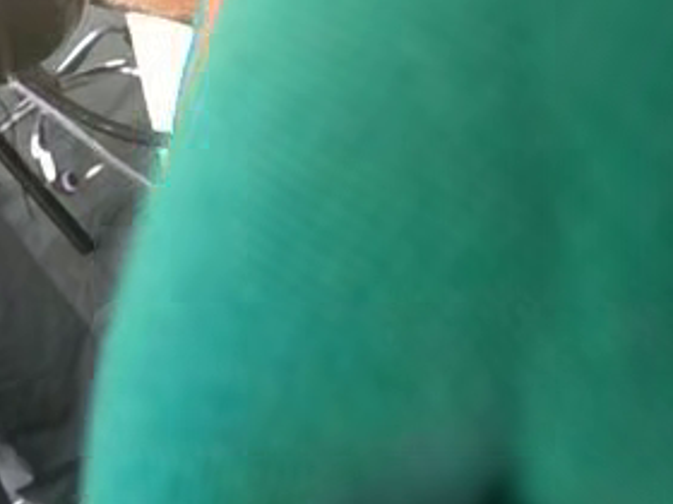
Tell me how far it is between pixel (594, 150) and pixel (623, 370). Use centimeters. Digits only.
1.3
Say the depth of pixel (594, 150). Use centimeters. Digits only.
5.6
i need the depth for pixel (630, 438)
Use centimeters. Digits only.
5.8
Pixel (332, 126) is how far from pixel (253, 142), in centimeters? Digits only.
0.5
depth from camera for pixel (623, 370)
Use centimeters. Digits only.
5.8
